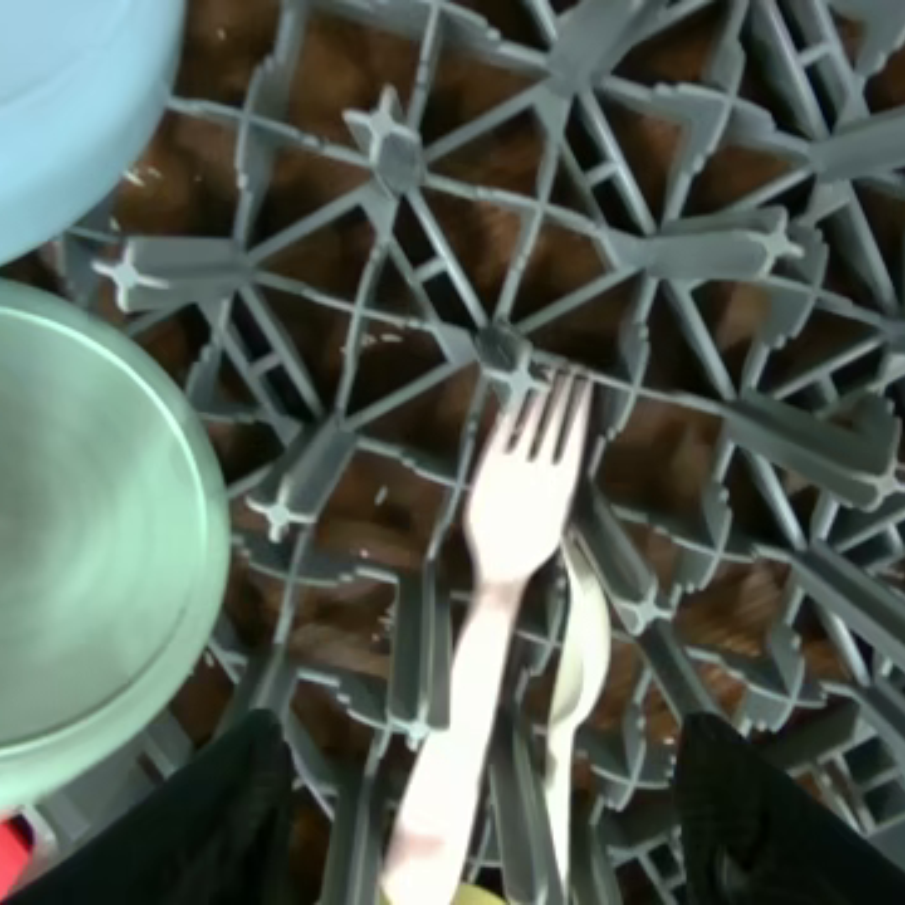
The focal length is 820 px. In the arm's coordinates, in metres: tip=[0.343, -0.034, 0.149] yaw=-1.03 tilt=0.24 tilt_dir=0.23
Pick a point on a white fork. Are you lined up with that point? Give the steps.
White fork: pixel (521, 499)
Where the gripper would land: (448, 471)
Gap right in the picture ≈ 0.019 m
Gap up in the picture ≈ -0.003 m
Picture right, in the arm's axes = (cos(yaw), sin(yaw)) = (cos(-1.03), sin(-1.03)) = (0.515, -0.857)
Picture up, in the arm's axes = (-sin(yaw), cos(yaw)) = (0.857, 0.515)
Move = gap right × picture right + gap up × picture up = 0.019 × (0.515, -0.857) + (-0.003) × (0.857, 0.515) = (0.007, -0.018) m
New position = tip + move = (0.343, -0.034) + (0.007, -0.018) = (0.350, -0.052) m
Distance to move = √(0.007² + (-0.018)²) = 0.019 m
Lined up (within 0.02 m)? 0.019 < 0.02, so yes
